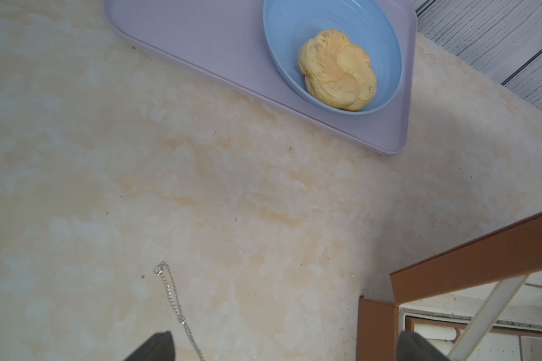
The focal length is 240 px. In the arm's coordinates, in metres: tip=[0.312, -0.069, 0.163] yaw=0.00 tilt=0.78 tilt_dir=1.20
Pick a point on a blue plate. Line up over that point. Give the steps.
Blue plate: pixel (311, 3)
Spot straight below the gripper: (226, 296)
Error right in the picture ≈ 0.094 m
Error up in the picture ≈ 0.345 m
Picture right, in the arm's axes = (cos(yaw), sin(yaw)) = (cos(0.00), sin(0.00)) = (1.000, 0.000)
Picture up, in the arm's axes = (-sin(yaw), cos(yaw)) = (0.000, 1.000)
Move = error right × picture right + error up × picture up = 0.094 × (1.000, 0.000) + 0.345 × (0.000, 1.000) = (0.094, 0.345) m
Goal = tip + move = (0.312, -0.069) + (0.094, 0.345) = (0.406, 0.276) m
Distance to move = √(0.094² + 0.345²) = 0.358 m
Already lined up (within 0.02 m)? 0.358 ≥ 0.02, so no
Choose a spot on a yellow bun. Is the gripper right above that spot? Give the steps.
Yellow bun: pixel (335, 69)
Spot straight below the gripper: (226, 296)
Error right in the picture ≈ 0.107 m
Error up in the picture ≈ 0.230 m
Picture right, in the arm's axes = (cos(yaw), sin(yaw)) = (cos(0.00), sin(0.00)) = (1.000, 0.000)
Picture up, in the arm's axes = (-sin(yaw), cos(yaw)) = (0.000, 1.000)
Move = error right × picture right + error up × picture up = 0.107 × (1.000, 0.000) + 0.230 × (0.000, 1.000) = (0.107, 0.230) m
Goal = tip + move = (0.312, -0.069) + (0.107, 0.230) = (0.419, 0.161) m
Distance to move = √(0.107² + 0.230²) = 0.254 m
Lined up (within 0.02 m)? 0.254 ≥ 0.02, so no
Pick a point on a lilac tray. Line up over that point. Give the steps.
Lilac tray: pixel (192, 18)
Spot straight below the gripper: (226, 296)
Error right in the picture ≈ -0.052 m
Error up in the picture ≈ 0.281 m
Picture right, in the arm's axes = (cos(yaw), sin(yaw)) = (cos(0.00), sin(0.00)) = (1.000, 0.000)
Picture up, in the arm's axes = (-sin(yaw), cos(yaw)) = (0.000, 1.000)
Move = error right × picture right + error up × picture up = -0.052 × (1.000, 0.000) + 0.281 × (0.000, 1.000) = (-0.052, 0.281) m
Goal = tip + move = (0.312, -0.069) + (-0.052, 0.281) = (0.260, 0.212) m
Distance to move = √((-0.052)² + 0.281²) = 0.286 m
Already lined up (within 0.02 m)? 0.286 ≥ 0.02, so no
